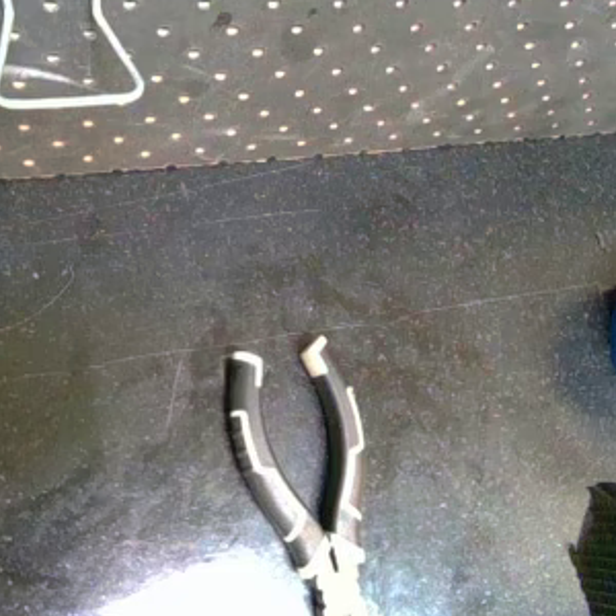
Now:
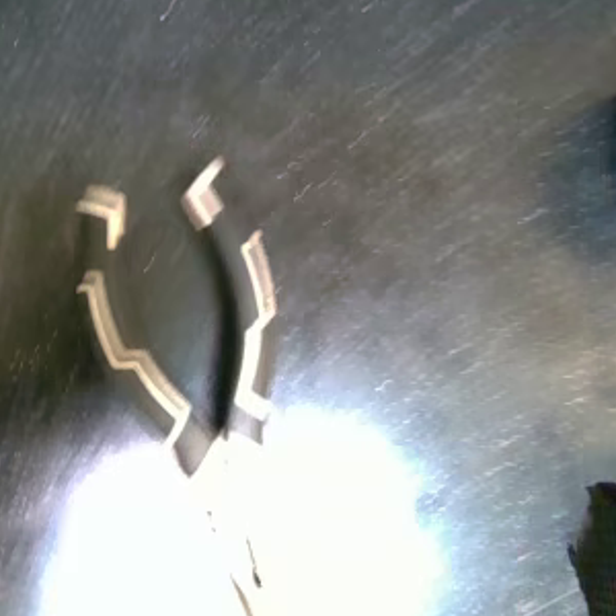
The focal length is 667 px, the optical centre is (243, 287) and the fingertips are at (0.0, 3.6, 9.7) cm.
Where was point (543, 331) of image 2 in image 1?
[564, 467]
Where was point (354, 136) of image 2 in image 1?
[419, 315]
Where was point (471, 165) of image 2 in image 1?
[504, 338]
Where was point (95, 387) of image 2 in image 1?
[235, 493]
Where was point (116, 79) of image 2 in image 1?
[257, 269]
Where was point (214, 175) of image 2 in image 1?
[325, 338]
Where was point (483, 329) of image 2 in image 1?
[519, 463]
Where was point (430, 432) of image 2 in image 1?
[481, 544]
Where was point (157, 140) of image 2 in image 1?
[284, 312]
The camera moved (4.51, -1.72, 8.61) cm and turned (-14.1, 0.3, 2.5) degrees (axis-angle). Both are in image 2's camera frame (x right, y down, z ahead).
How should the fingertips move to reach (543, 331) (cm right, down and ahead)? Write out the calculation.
In image 1: (564, 467)
Lens distortion: small
Corrected for the turn = (564, 467) rotated by (14.1, -0.3, -2.5) degrees = (553, 285)
Shift in y = 285 - 331 = -46 px
Pixels from centre = 285 - 287 = -2 px
Depth = (focal length * move down - pixels from centre * move ahead) / shift = (667 * (-1.72) - (-2) * 8.61) / (-46) = (-1147.24 - (-17.22)) / (-46) = -1130.02 / (-46) = 24.6 cm
Right of the camera = (x - centre x) * depth / focal length = (543 - 243) * 24.6 / 667 = 11.1 cm
Down from the camera = (y - centre y) * depth / focal length = (331 - 287) * 24.6 / 667 = 1.6 cm
From the fingertips = (right, down, depth) - fingertips = (11.1, 1.6, 24.6) - (0.0, 3.6, 9.7) = (11.1, -2.0, 14.9) cm
Would the fingertips close on that exact spot? no
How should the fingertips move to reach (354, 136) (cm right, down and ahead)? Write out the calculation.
In image 1: (419, 315)
Lens distortion: small
Corrected for the turn = (419, 315) rotated by (14.1, -0.3, -2.5) degrees = (416, 141)
Shift in x = 416 - 354 = 62 px
Pixels from centre = 416 - 243 = 173 px
Depth = (focal length * move right - pixels from centre * move ahead) / shift = (667 * 4.51 - 173 * 8.61) / 62 = (3008.17 - 1489.53) / 62 = 1518.64 / 62 = 24.5 cm
Right of the camera = (x - centre x) * depth / focal length = (354 - 243) * 24.5 / 667 = 4.1 cm
Down from the camera = (y - centre y) * depth / focal length = (136 - 287) * 24.5 / 667 = -5.5 cm
From the fingertips = (right, down, depth) - fingertips = (4.1, -5.5, 24.5) - (0.0, 3.6, 9.7) = (4.1, -9.1, 14.8) cm
Would the fingertips close on that exact spot? no
